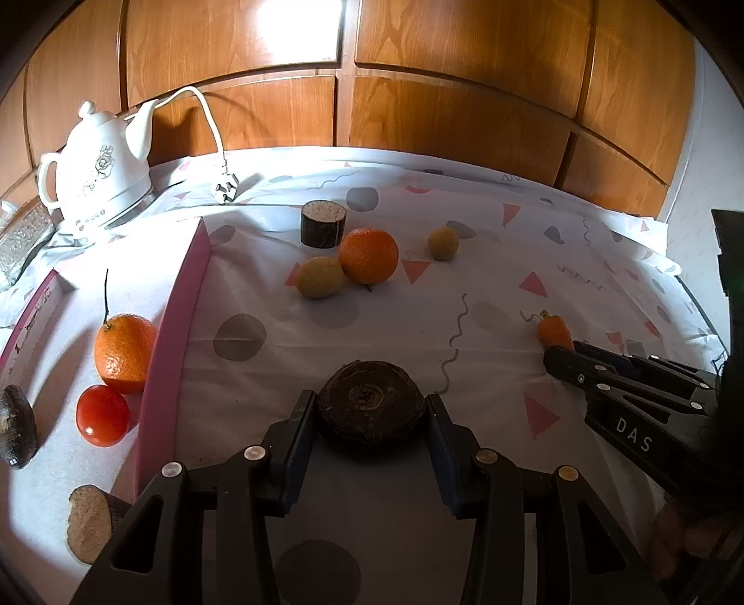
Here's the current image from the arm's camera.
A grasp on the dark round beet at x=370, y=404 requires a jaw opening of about 4.1 centimeters.
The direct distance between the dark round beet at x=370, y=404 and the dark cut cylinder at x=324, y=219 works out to 14.5 centimeters.
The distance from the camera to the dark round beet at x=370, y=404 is 10.6 centimeters.
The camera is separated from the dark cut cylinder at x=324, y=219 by 19.8 centimeters.
